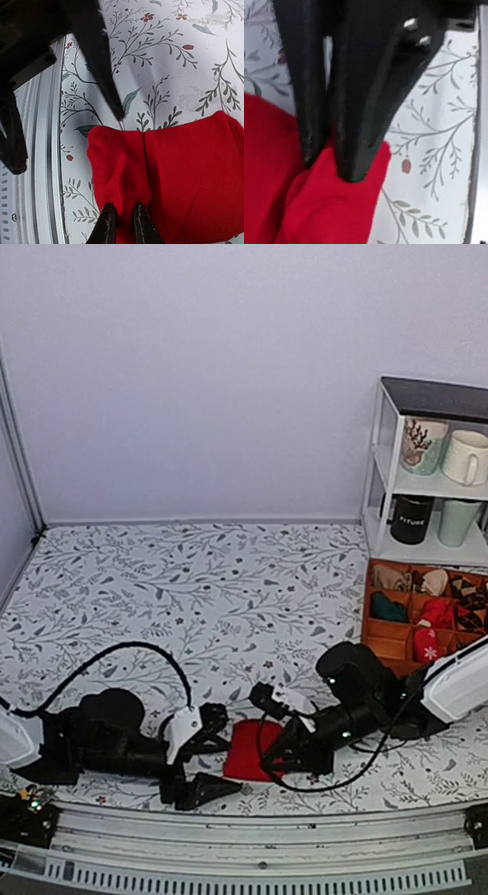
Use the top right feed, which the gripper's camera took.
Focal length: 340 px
Measured from the camera, the spot at pixel (281, 188) is fourteen centimetres away.
Measured from the camera, the farther of the spot at pixel (308, 231) and the spot at pixel (248, 168) is the spot at pixel (248, 168).
In the depth comparison of the spot at pixel (414, 32) and the spot at pixel (263, 79), the closer one is the spot at pixel (414, 32).
Relative to the camera, the spot at pixel (437, 77) sits at a depth of twenty-two centimetres.
The Euclidean distance from the spot at pixel (308, 231) to the spot at pixel (437, 77) measures fourteen centimetres.
The z-distance from the camera to the spot at pixel (463, 91) is twenty-one centimetres.
The distance separating the spot at pixel (414, 32) and the spot at pixel (263, 79) is roughly ten centimetres.
